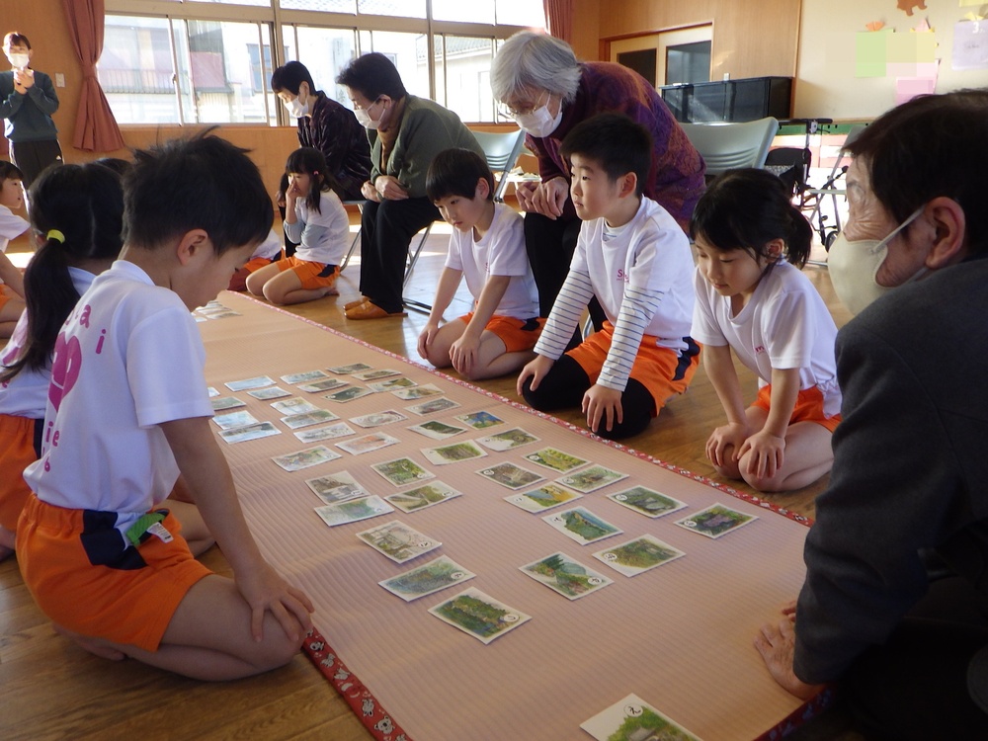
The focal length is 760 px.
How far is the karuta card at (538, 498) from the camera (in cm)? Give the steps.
Edges: (505, 499), (579, 496)
Physical span: about 16.2 cm
Apparent span = sqrt((579 - 505)^2 + (499 - 496)^2) = 74 px
Distance = focal length * physical span / apparent span = 760 * 16.2 / 74 = 166.4 cm
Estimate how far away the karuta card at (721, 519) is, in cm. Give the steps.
Edges: (676, 522), (755, 516)
Physical span: about 16.2 cm
Apparent span = sqrt((755 - 676)^2 + (522 - 516)^2) = 79 px
Distance = focal length * physical span / apparent span = 760 * 16.2 / 79 = 155.8 cm
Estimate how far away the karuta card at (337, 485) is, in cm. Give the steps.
Edges: (306, 481), (368, 494)
Physical span: about 14.5 cm
Apparent span = sqrt((368 - 306)^2 + (494 - 481)^2) = 63 px
Distance = focal length * physical span / apparent span = 760 * 14.5 / 63 = 174.9 cm
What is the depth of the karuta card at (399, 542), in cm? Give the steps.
Edges: (356, 533), (441, 545)
Physical span: about 16.5 cm
Apparent span = sqrt((441 - 356)^2 + (545 - 533)^2) = 86 px
Distance = focal length * physical span / apparent span = 760 * 16.5 / 86 = 145.8 cm
